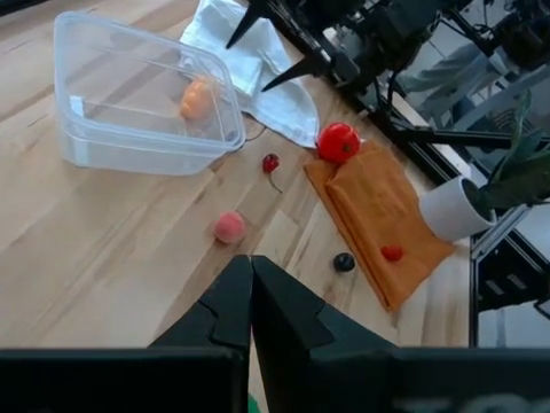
**Question:** Relative to where the hand is now, is the orange toy fruit at pixel (195, 104) left or right? Tell me briefly.
**Answer:** I'd say left.

**Question:** Along the gripper's pointing direction, would the orange toy fruit at pixel (195, 104) lie beyond a 0.7 m advance? Yes or no?
**Answer:** No.

